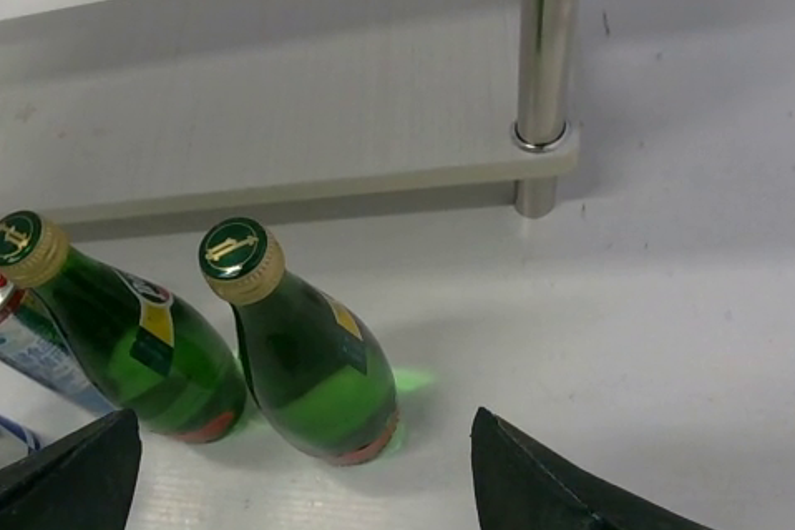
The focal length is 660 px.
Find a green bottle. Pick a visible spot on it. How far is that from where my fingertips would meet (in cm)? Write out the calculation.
Where the fingertips would meet: pixel (301, 430), depth ~ 14.9 cm
Green bottle: pixel (314, 361), depth ~ 26.7 cm
Forward = object depth - fingertip depth = 26.7 - 14.9 = 11.8 cm
Right of the fingertips ~ 0.1 cm
Down from the fingertips ~ -1.3 cm
Straight-line distance = sqrt(forward**2 + right**2 + down**2) = sqrt(11.8**2 + 0.1**2 + (-1.3)**2) = 11.9 cm
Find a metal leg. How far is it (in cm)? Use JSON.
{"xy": [556, 32], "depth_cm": 28.9}
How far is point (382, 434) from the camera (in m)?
0.342
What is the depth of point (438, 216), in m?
0.427
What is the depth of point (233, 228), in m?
0.223
